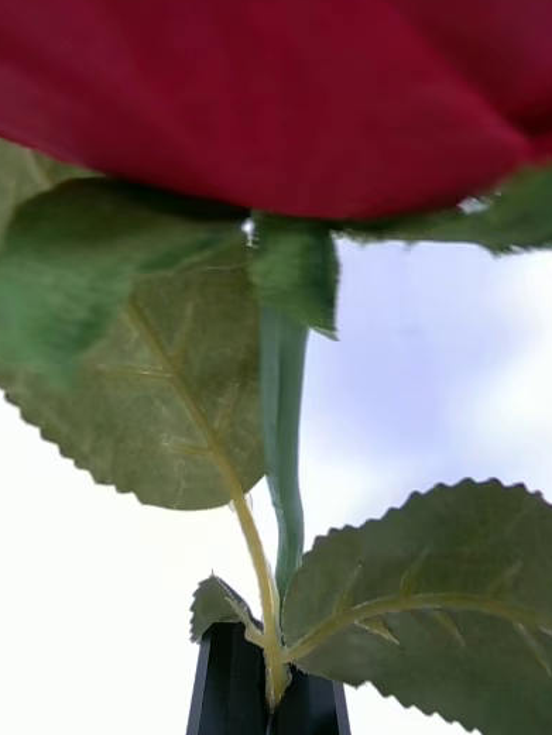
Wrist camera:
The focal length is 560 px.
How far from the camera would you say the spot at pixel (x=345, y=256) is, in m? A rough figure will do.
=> 0.18 m.
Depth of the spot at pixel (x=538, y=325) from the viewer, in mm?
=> 189 mm.
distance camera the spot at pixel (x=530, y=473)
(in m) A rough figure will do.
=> 0.20 m.
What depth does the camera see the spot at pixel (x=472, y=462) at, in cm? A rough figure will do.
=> 20 cm.
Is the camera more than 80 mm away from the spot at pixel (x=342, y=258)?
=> Yes.
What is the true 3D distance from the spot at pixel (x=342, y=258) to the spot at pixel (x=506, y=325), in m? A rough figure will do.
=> 0.06 m.
